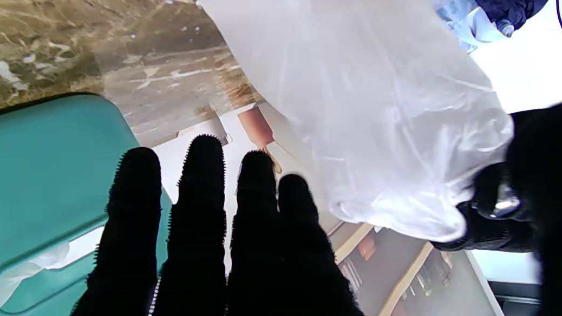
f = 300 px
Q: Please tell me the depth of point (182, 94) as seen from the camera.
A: Roughly 13.6 in.
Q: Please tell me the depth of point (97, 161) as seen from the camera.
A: Roughly 7.7 in.
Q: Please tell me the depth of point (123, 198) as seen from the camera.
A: Roughly 3.8 in.
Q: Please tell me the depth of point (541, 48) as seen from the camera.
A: Roughly 41.0 in.
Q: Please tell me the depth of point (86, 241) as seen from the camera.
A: Roughly 6.9 in.
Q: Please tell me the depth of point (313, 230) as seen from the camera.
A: Roughly 3.9 in.
